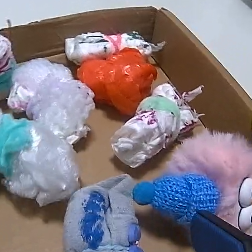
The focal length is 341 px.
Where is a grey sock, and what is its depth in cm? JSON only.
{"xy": [108, 244], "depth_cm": 16.8}
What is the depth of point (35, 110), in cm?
22.1
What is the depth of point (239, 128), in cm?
21.9
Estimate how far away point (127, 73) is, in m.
0.236
